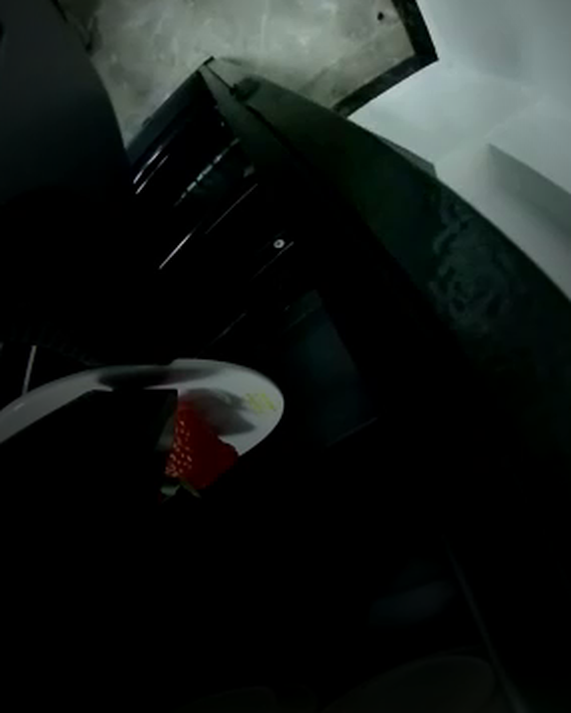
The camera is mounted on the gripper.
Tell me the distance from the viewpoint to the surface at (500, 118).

322 millimetres.

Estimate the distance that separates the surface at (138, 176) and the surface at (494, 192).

627 millimetres.

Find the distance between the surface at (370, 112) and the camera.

495 millimetres.

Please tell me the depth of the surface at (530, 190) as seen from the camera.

299 millimetres.

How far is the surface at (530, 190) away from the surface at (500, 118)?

142 millimetres.

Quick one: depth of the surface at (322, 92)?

532 millimetres.

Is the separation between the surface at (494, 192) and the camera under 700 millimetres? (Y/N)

Y.

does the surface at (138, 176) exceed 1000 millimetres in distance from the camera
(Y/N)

N.

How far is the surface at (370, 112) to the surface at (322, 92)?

127 millimetres.

